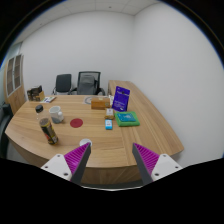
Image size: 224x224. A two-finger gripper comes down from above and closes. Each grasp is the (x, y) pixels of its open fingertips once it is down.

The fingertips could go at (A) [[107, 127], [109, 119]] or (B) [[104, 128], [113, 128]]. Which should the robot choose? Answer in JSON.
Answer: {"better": "B", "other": "finger_hits_object"}

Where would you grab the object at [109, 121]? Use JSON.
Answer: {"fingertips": [[104, 125], [113, 125]]}

